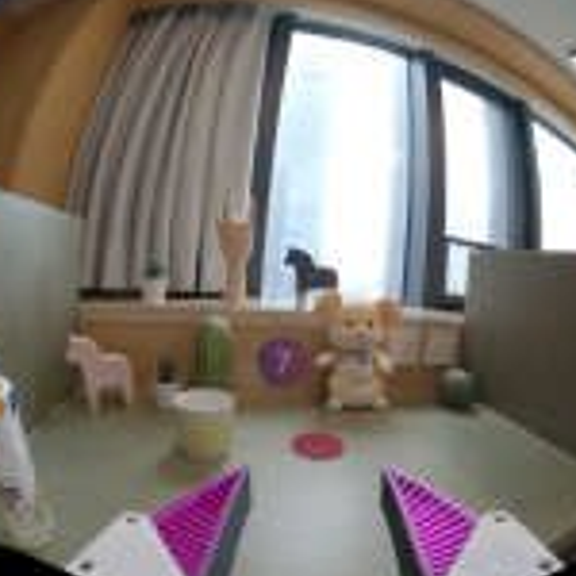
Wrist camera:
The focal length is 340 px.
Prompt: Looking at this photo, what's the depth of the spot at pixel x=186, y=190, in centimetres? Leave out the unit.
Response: 99.8

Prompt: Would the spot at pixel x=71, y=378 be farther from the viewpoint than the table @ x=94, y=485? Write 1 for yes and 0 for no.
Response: 1

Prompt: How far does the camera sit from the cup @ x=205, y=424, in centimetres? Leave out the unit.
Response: 43.9

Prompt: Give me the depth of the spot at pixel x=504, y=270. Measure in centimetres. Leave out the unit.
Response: 68.4

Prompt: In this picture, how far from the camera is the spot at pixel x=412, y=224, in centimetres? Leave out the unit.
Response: 148.3

